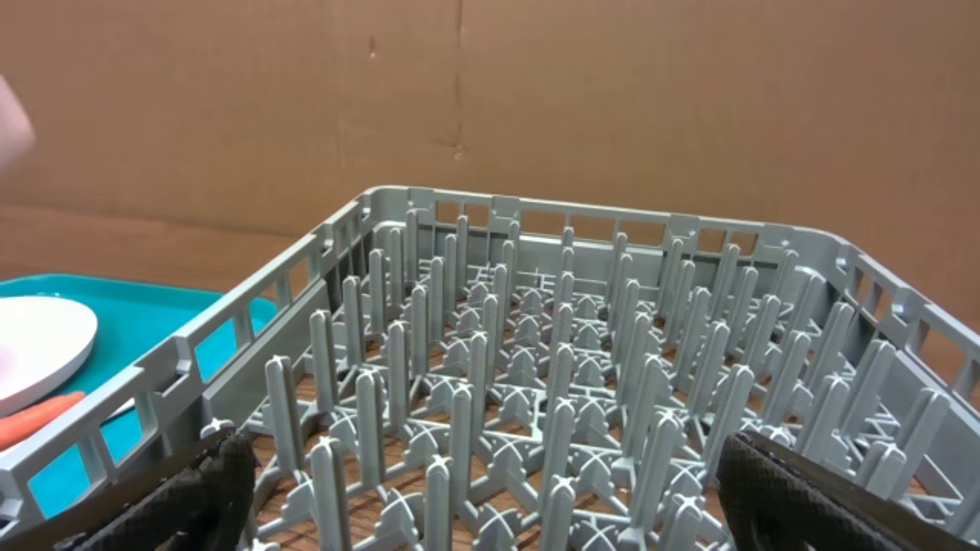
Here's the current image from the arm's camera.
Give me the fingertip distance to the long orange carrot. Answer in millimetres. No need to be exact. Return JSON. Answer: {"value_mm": 371}
